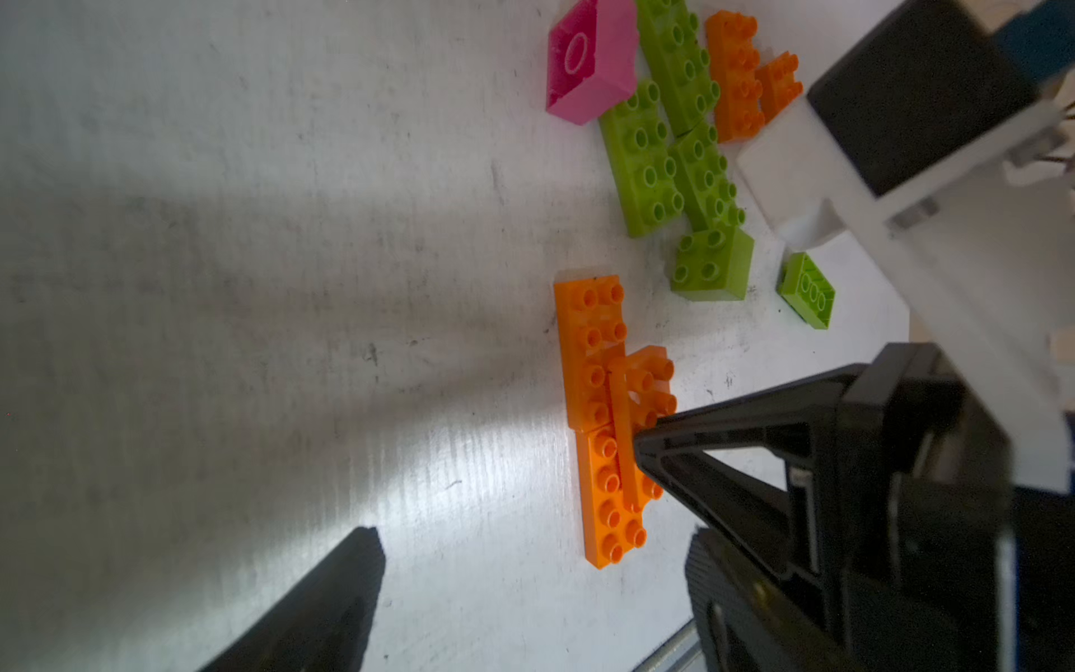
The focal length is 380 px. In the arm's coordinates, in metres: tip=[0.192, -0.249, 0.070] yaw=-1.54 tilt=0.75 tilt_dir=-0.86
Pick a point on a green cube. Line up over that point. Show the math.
Green cube: pixel (711, 276)
Going straight down, the gripper lands at: (446, 475)
Error right in the picture ~ 0.122 m
Error up in the picture ~ 0.075 m
Picture right, in the arm's axes = (cos(yaw), sin(yaw)) = (cos(-1.54), sin(-1.54)) = (0.031, -1.000)
Picture up, in the arm's axes = (-sin(yaw), cos(yaw)) = (1.000, 0.031)
Move = error right * picture right + error up * picture up = 0.122 * (0.031, -1.000) + 0.075 * (1.000, 0.031) = (0.079, -0.120) m
New position = tip + move = (0.192, -0.249) + (0.079, -0.120) = (0.271, -0.369) m
Length of the move = sqrt(0.079**2 + (-0.120)**2) = 0.144 m
Lined up before the move (within 0.02 m)? 0.144 >= 0.02, so no
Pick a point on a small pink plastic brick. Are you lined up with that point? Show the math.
Small pink plastic brick: pixel (595, 36)
Going straight down, the gripper lands at: (446, 475)
Error right in the picture ~ 0.042 m
Error up in the picture ~ 0.150 m
Picture right, in the arm's axes = (cos(yaw), sin(yaw)) = (cos(-1.54), sin(-1.54)) = (0.031, -1.000)
Picture up, in the arm's axes = (-sin(yaw), cos(yaw)) = (1.000, 0.031)
Move = error right * picture right + error up * picture up = 0.042 * (0.031, -1.000) + 0.150 * (1.000, 0.031) = (0.151, -0.037) m
New position = tip + move = (0.192, -0.249) + (0.151, -0.037) = (0.343, -0.286) m
Length of the move = sqrt(0.151**2 + (-0.037)**2) = 0.155 m
Lined up (within 0.02 m)? 0.155 >= 0.02, so no
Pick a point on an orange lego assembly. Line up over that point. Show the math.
Orange lego assembly: pixel (781, 89)
Going straight down, the gripper lands at: (446, 475)
Error right in the picture ~ 0.219 m
Error up in the picture ~ 0.196 m
Picture right, in the arm's axes = (cos(yaw), sin(yaw)) = (cos(-1.54), sin(-1.54)) = (0.031, -1.000)
Picture up, in the arm's axes = (-sin(yaw), cos(yaw)) = (1.000, 0.031)
Move = error right * picture right + error up * picture up = 0.219 * (0.031, -1.000) + 0.196 * (1.000, 0.031) = (0.203, -0.213) m
New position = tip + move = (0.192, -0.249) + (0.203, -0.213) = (0.395, -0.462) m
Length of the move = sqrt(0.203**2 + (-0.213)**2) = 0.294 m
Lined up before the move (within 0.02 m)? 0.294 >= 0.02, so no
